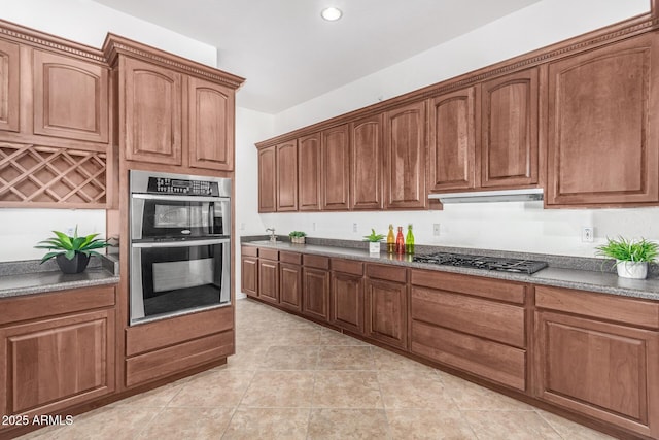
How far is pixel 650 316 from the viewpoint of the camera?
1664 mm

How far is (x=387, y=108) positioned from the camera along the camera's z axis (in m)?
3.19

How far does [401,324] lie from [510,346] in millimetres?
887

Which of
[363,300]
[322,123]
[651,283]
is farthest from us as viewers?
[322,123]

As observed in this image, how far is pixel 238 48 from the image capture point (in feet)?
10.4

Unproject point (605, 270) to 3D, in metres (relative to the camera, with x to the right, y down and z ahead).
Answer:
(1.94, 0.35, 2.21)

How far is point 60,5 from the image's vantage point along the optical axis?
7.70 ft

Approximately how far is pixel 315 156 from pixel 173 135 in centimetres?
188

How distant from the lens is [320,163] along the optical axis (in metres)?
3.91

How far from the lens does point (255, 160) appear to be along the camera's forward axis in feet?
16.5

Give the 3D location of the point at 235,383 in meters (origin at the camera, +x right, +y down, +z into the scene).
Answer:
(-0.73, 1.27, 2.43)

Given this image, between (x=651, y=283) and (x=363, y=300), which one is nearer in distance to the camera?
(x=651, y=283)

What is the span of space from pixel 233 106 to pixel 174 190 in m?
0.91

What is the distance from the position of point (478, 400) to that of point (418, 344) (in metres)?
0.60

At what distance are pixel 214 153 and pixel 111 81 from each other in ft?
2.88

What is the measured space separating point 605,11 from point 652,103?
90cm

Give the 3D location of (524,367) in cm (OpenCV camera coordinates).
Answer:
(131, 99, 211)

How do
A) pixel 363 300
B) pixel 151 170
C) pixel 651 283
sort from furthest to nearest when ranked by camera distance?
1. pixel 363 300
2. pixel 151 170
3. pixel 651 283

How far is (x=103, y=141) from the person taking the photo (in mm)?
2393

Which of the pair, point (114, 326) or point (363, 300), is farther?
point (363, 300)

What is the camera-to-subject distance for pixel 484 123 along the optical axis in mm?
2523

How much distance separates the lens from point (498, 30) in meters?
2.76

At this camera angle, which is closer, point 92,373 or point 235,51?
point 92,373
